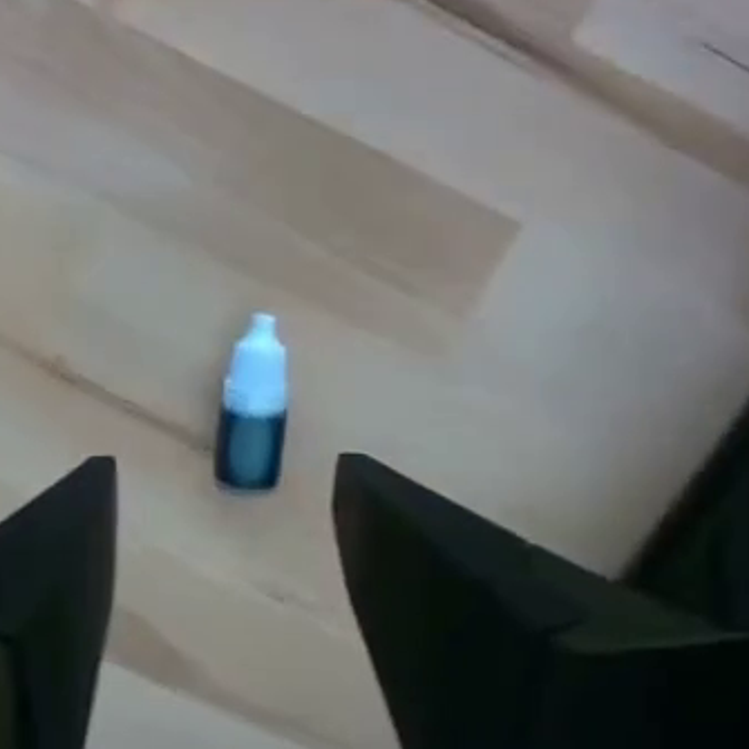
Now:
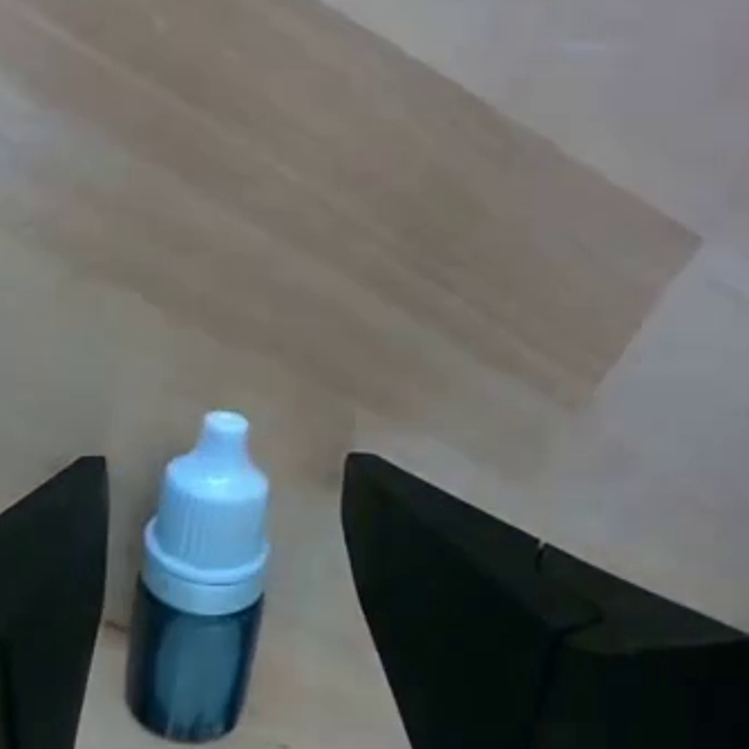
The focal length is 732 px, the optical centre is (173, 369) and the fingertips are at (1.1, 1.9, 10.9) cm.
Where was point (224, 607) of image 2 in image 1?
[266, 412]
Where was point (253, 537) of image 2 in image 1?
[280, 376]
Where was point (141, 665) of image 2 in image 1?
[222, 450]
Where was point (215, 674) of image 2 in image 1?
[261, 452]
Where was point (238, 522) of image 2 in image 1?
[270, 367]
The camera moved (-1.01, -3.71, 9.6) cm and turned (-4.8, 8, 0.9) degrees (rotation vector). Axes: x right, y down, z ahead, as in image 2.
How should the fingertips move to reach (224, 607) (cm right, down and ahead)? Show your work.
In image 1: (266, 412)
Lens distortion: small
Corrected for the turn = (266, 412) rotated by (4.8, -8, -0.9) degrees = (163, 350)
Shift in y = 350 − 607 = -257 px
Pixels from centre = 350 − 369 = -19 px
Depth = (focal length × move down − pixels from centre × move ahead) / shift = (732 × (-3.71) − (-19) × 9.6) / (-257) = (-2715.72 − (-182.4)) / (-257) = -2533.32 / (-257) = 9.9 cm
Right of the camera = (x − centre x) × depth / focal length = (224 − 173) × 9.9 / 732 = 0.7 cm
Down from the camera = (y − centre y) × depth / focal length = (607 − 369) × 9.9 / 732 = 3.2 cm
From the fingertips = (right, down, depth) − fingertips = (0.7, 3.2, 9.9) − (1.1, 1.9, 10.9) = (-0.4, 1.3, -1.0) cm
Between the fingers? yes
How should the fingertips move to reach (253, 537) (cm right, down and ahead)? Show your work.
In image 1: (280, 376)
Lens distortion: small
Corrected for the turn = (280, 376) rotated by (4.8, -8, -0.9) degrees = (177, 314)
Shift in y = 314 − 537 = -223 px
Pixels from centre = 314 − 369 = -55 px
Depth = (focal length × move down − pixels from centre × move ahead) / shift = (732 × (-3.71) − (-55) × 9.6) / (-223) = (-2715.72 − (-528)) / (-223) = -2187.72 / (-223) = 9.8 cm
Right of the camera = (x − centre x) × depth / focal length = (253 − 173) × 9.8 / 732 = 1.1 cm
Down from the camera = (y − centre y) × depth / focal length = (537 − 369) × 9.8 / 732 = 2.2 cm
From the fingertips = (right, down, depth) − fingertips = (1.1, 2.2, 9.8) − (1.1, 1.9, 10.9) = (0.0, 0.3, -1.1) cm
Between the fingers? yes
